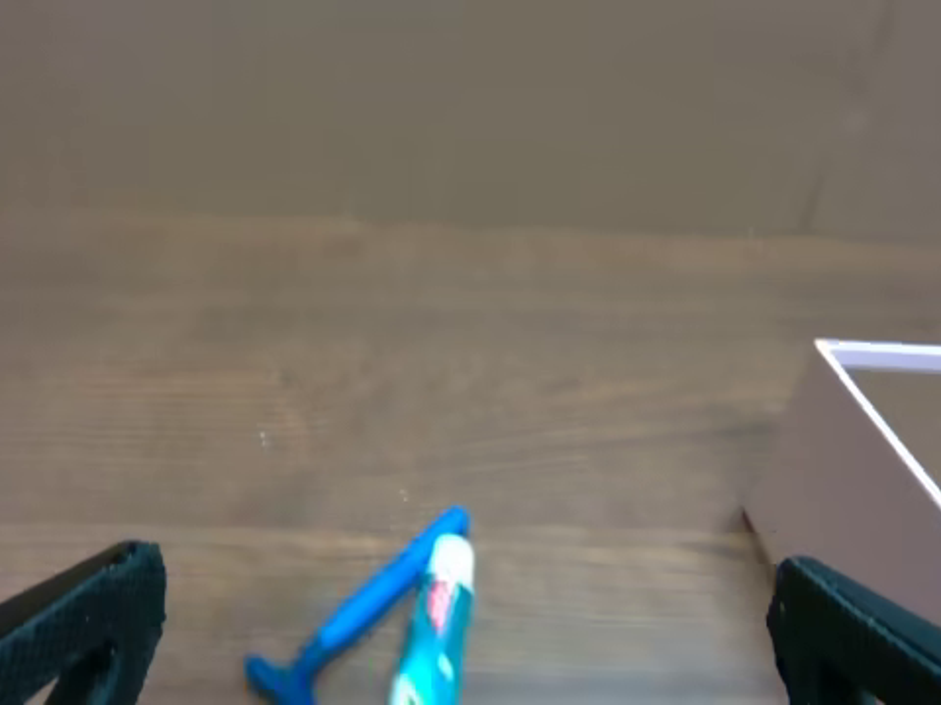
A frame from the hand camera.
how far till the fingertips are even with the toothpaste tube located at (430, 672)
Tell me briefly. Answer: 0.081 m or so.
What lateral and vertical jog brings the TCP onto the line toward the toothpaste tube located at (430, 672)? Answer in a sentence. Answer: The move is 0.012 m left and 0.127 m down.
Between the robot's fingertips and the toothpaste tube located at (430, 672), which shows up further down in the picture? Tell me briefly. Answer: The toothpaste tube located at (430, 672) is further down in the picture.
